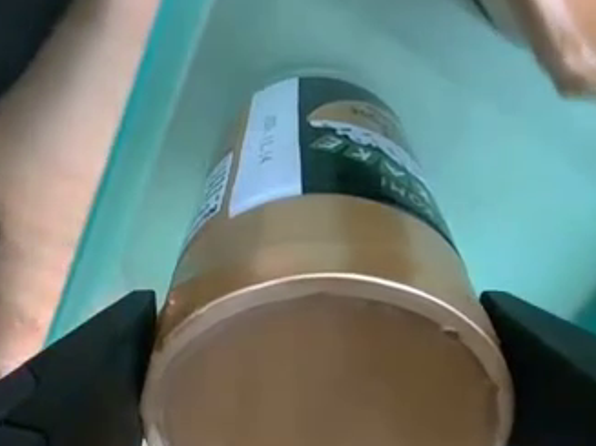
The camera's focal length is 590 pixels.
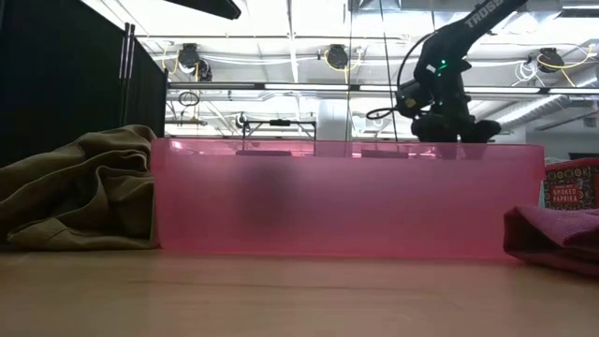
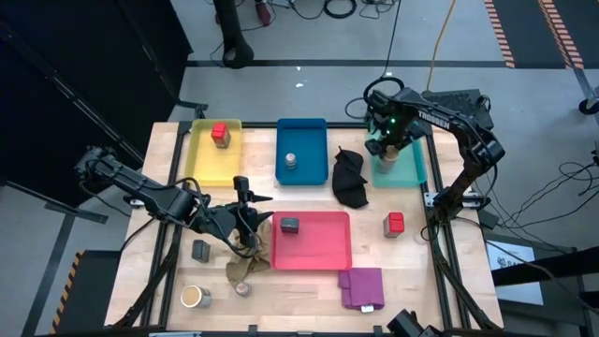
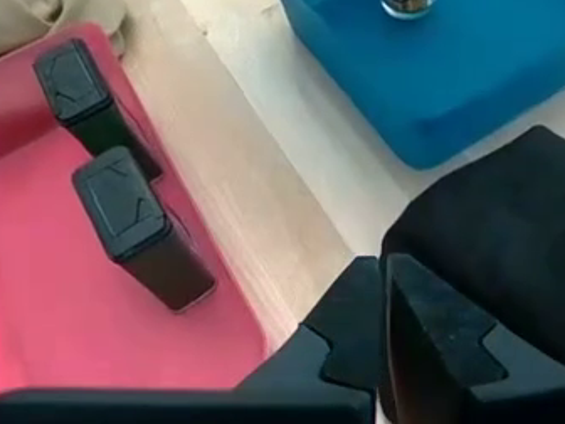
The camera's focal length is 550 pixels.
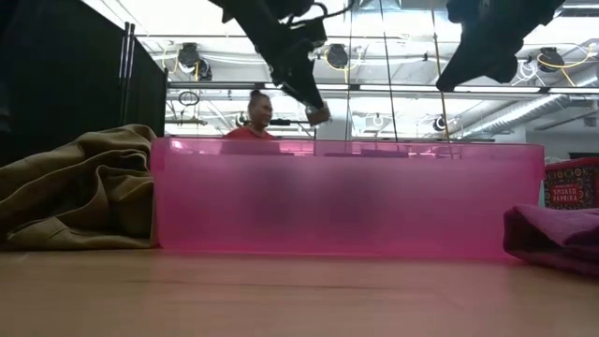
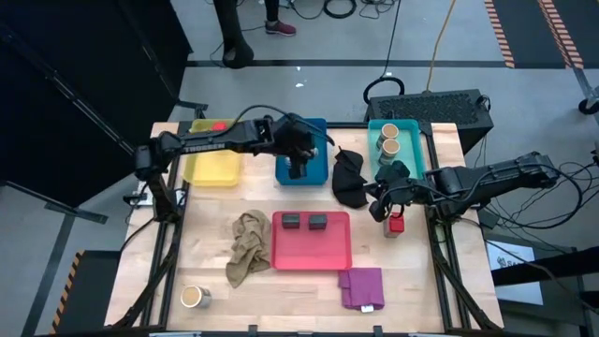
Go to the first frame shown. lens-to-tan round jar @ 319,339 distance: 8.9 centimeters.
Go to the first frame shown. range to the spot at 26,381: 6.8 centimeters.
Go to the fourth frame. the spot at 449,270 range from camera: 25.7 centimeters.
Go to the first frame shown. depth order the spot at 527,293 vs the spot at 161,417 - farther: The spot at 527,293.
